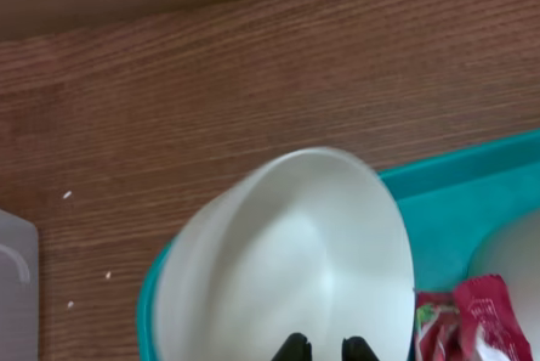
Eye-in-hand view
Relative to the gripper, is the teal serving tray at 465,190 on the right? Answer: Yes.
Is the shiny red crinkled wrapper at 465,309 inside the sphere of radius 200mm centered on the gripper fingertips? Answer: Yes.
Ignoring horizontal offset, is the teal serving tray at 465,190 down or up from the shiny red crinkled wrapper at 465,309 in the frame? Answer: Up.
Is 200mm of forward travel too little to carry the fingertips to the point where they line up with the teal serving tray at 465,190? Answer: No.
